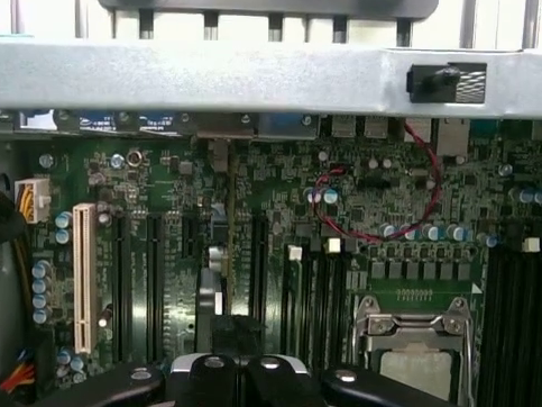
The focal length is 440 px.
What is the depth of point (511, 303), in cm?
26.5
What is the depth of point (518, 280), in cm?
26.3
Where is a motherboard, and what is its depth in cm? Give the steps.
Pixel: (350, 237)
Edge pixels: (32, 242), (488, 264)
Size in the image = sqrt((488 - 32)^2 + (264 - 242)^2) = 457 px
Physical size: about 27.5 cm
Depth = focal length * physical size / size in the image = 440 * 27.5 / 457 = 26.5 cm
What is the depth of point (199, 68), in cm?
10.6
